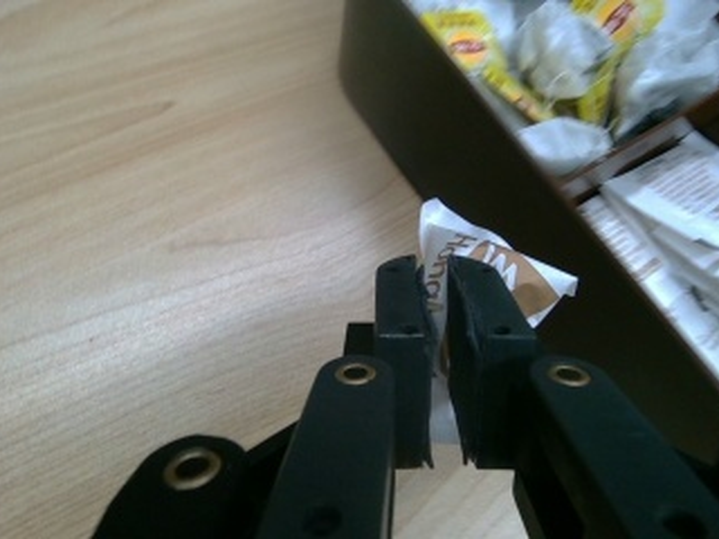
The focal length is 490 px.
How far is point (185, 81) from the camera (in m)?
0.195
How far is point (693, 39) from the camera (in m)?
0.178
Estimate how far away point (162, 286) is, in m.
0.163
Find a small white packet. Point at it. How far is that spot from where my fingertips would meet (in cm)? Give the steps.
Where the fingertips would meet: at (428, 297), depth ≈ 11.2 cm
Small white packet: at (565, 140), depth ≈ 14.6 cm
Ahead = object depth - fingertip depth = 14.6 - 11.2 = 3.4 cm
Right of the fingertips ≈ 4.4 cm
Down from the fingertips ≈ -4.5 cm
Straight-line distance = √(ahead² + right² + down²) = √(3.4² + 4.4² + (-4.5)²) = 7.2 cm
